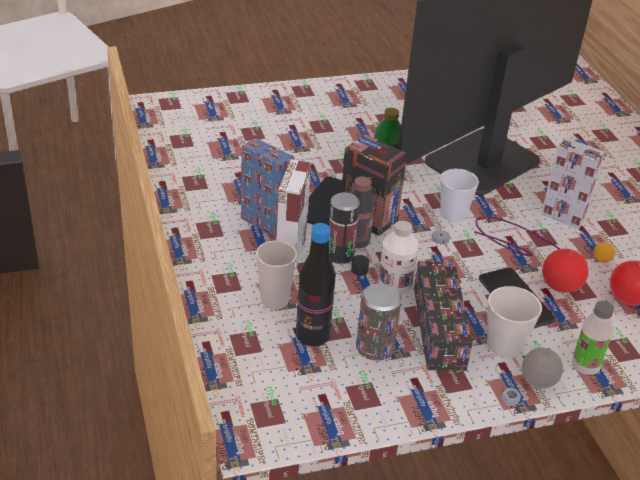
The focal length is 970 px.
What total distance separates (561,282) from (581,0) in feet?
2.18

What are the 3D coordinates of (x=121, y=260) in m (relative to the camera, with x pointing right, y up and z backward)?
(-0.654, -0.068, -3.210)

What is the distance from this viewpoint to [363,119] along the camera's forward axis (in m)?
2.23

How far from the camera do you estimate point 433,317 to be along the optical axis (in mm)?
1631

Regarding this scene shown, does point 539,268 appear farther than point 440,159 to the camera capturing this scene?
No

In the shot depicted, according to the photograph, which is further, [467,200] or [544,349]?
[467,200]

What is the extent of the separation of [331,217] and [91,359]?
1344mm

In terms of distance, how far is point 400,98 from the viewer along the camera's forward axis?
2.32 m

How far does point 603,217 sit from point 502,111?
0.983 feet

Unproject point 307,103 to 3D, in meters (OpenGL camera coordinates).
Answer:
(-0.029, 0.319, -2.275)

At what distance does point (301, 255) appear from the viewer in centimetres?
184.2

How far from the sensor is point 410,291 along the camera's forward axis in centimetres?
178.1

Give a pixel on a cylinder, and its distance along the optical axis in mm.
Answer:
(360, 265), 1790 mm

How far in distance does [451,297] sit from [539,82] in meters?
0.67

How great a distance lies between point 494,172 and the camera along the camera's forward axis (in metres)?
2.08

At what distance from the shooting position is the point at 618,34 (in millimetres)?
2365

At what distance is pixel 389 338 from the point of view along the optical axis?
5.275 ft

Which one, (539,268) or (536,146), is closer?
(539,268)
